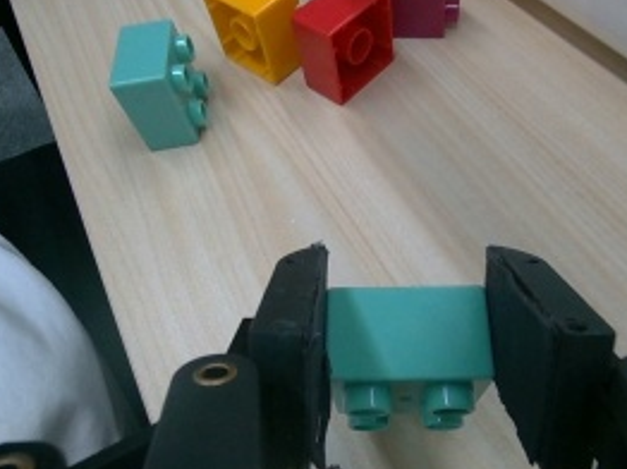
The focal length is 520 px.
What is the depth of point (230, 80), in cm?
21.0
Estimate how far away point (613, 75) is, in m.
0.190
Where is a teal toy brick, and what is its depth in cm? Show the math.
Location: (159, 87)
Endpoints: (135, 25), (183, 145)
Span in the image = sqrt((183 - 135)^2 + (145 - 25)^2) = 129 px
Real span: about 4.3 cm
Depth = focal length * real span / span in the image = 520 * 4.3 / 129 = 17.3 cm
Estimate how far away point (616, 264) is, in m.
0.152
